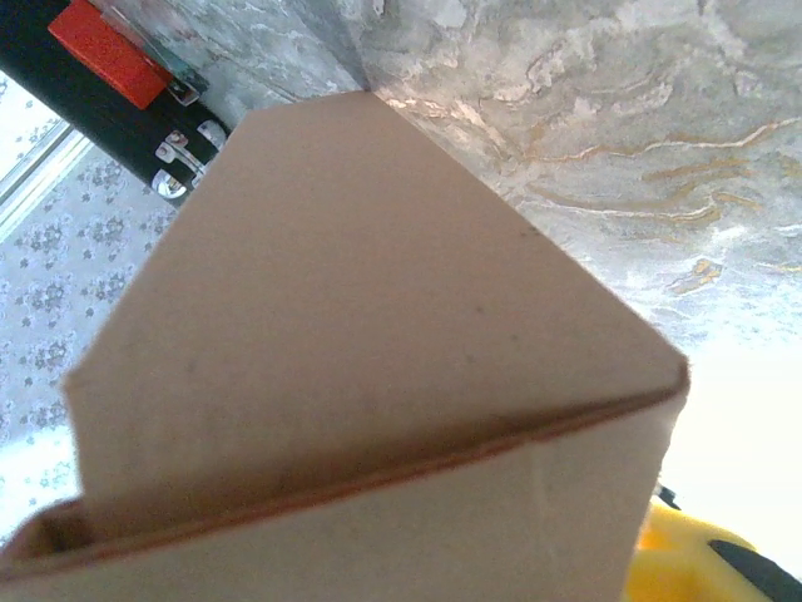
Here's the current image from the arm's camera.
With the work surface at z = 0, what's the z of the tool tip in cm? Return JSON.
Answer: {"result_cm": 8.1}
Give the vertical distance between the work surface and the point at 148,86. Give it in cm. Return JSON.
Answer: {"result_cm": 1.6}
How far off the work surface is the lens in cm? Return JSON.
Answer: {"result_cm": 6.7}
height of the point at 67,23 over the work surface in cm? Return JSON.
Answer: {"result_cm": 2.0}
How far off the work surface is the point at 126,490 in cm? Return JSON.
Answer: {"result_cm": 8.8}
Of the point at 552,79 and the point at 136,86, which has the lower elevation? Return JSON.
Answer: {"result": "point at 552,79"}
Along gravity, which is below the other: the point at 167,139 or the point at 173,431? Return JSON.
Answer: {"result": "point at 167,139"}
